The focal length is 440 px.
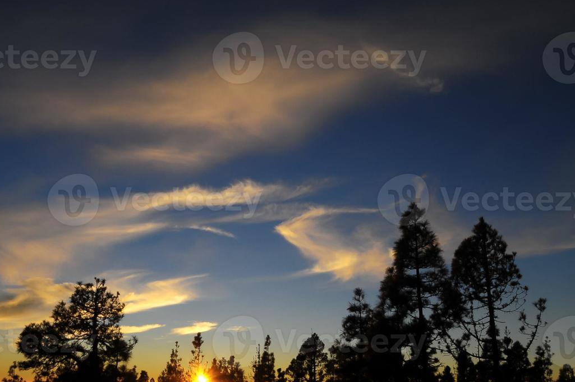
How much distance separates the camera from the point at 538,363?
36.6 metres

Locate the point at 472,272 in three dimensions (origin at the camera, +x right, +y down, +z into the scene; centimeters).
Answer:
(1208, 538, 3063)

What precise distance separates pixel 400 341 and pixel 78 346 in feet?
79.0

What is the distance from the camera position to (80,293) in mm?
33859

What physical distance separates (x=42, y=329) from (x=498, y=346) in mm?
32409

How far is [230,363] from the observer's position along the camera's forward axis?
7907cm

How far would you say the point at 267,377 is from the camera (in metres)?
69.4

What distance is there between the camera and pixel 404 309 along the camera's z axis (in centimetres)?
3089

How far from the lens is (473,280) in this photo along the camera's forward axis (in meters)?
30.5

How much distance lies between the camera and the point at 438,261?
31228 mm

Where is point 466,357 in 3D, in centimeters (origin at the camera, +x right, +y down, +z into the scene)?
(1257, 1185, 3295)

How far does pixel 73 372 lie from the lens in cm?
3240

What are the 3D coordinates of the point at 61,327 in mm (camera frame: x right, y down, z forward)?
(-17584, 10714, 32687)

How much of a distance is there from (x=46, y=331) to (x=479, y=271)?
3168 cm

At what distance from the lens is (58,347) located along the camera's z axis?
32.4 meters
